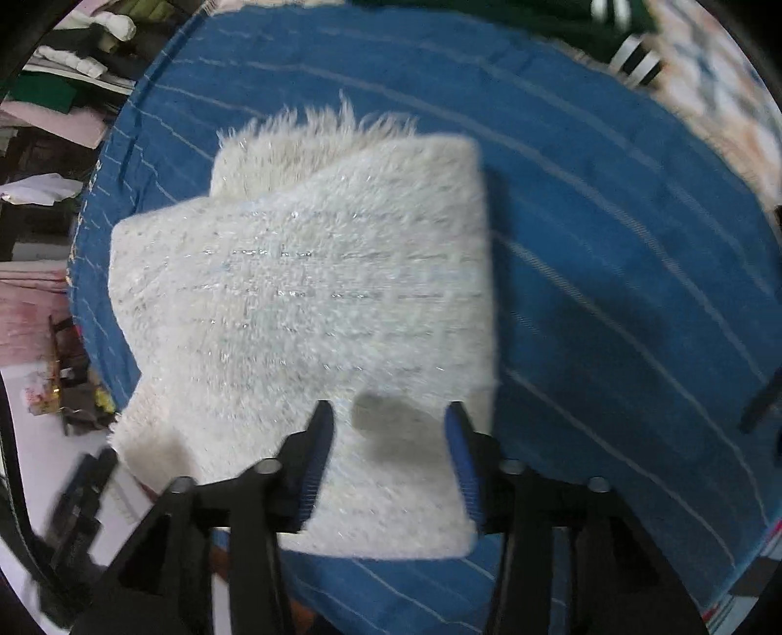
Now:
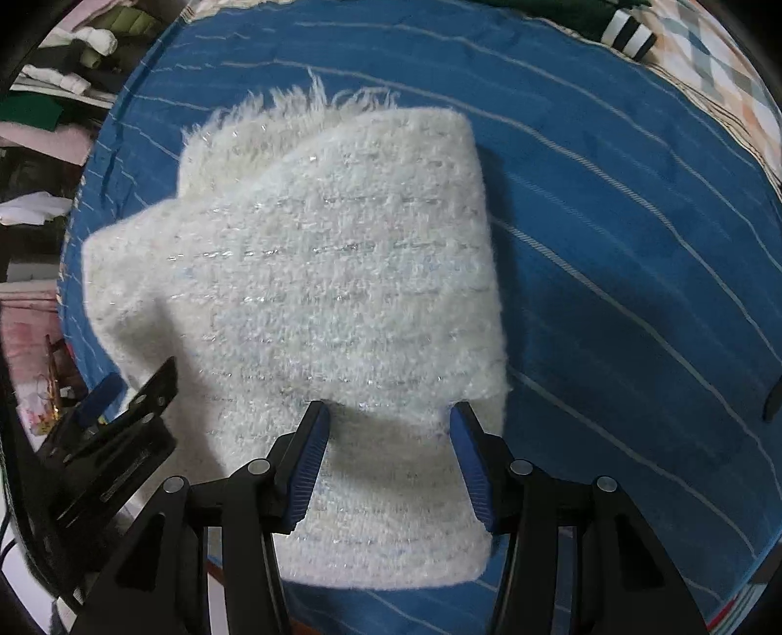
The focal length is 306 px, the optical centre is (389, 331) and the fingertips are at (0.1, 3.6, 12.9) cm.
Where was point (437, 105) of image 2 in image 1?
[451, 129]
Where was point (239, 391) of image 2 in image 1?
[260, 375]
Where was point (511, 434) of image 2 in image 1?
[501, 425]
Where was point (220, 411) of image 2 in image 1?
[238, 397]
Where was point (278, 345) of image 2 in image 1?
[303, 334]
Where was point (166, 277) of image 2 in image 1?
[200, 268]
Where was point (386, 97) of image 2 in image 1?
[407, 122]
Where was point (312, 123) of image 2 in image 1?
[341, 144]
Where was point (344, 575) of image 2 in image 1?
[347, 543]
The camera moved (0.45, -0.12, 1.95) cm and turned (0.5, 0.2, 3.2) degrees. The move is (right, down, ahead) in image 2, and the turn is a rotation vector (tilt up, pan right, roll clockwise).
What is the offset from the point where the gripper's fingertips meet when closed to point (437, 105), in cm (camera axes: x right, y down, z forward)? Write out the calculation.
Match in image 1: (451, 129)
Lens distortion: too large to triangulate
Estimated depth ≈ 13.5 cm
Right of the camera ≈ 2.7 cm
Down from the camera ≈ -12.7 cm
From the fingertips = (right, down, depth) − fingertips = (2.7, -12.7, 13.5) − (0.1, 3.6, 12.9) = (2.6, -16.3, 0.6) cm
Between the fingers? no
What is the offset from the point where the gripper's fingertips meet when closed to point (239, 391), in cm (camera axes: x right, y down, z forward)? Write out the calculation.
Match in image 1: (260, 375)
Lens distortion: too large to triangulate
Estimated depth ≈ 13.5 cm
Right of the camera ≈ -7.4 cm
Down from the camera ≈ 2.9 cm
From the fingertips = (right, down, depth) − fingertips = (-7.4, 2.9, 13.5) − (0.1, 3.6, 12.9) = (-7.5, -0.7, 0.6) cm
Between the fingers? no
